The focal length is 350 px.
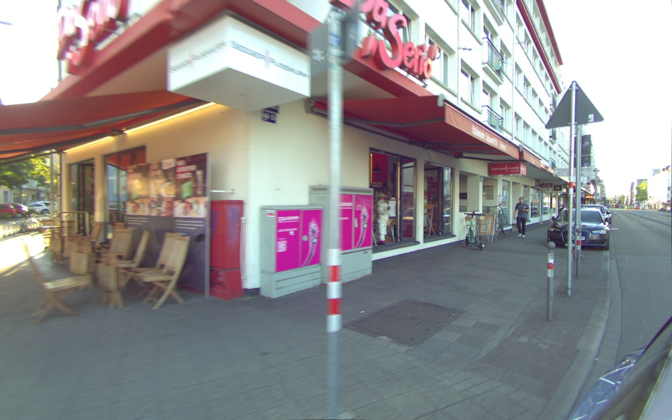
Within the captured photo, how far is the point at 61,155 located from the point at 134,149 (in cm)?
591

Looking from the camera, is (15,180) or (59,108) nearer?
(59,108)

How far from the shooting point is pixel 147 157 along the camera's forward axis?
7634mm

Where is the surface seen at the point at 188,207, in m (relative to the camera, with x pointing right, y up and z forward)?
(-2.34, -0.02, 5.68)

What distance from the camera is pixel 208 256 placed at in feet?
18.0

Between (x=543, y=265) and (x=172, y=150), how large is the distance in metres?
8.82

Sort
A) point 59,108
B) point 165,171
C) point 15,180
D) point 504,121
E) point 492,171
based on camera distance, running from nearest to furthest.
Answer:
1. point 59,108
2. point 165,171
3. point 492,171
4. point 504,121
5. point 15,180

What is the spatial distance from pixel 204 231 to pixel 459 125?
4161 millimetres

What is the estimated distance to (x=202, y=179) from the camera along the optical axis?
20.6ft

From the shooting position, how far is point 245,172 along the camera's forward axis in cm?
548

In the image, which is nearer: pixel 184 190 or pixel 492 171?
pixel 184 190

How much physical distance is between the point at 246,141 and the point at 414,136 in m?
5.37

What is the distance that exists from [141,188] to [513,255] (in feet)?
31.9

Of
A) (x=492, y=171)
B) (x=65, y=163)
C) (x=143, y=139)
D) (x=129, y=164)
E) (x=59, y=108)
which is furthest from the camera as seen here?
(x=492, y=171)

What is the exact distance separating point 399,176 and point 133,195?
6279mm

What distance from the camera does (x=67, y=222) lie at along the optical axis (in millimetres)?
10243

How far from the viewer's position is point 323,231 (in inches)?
243

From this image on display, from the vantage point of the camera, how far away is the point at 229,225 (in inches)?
206

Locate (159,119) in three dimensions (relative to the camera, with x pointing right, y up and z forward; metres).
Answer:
(-3.57, 1.72, 7.22)

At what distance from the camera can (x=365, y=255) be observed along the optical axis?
6.93 meters

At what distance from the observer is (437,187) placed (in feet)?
40.0

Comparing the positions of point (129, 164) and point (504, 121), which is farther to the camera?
point (504, 121)

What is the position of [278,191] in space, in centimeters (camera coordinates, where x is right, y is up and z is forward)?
(-89, 24, 583)
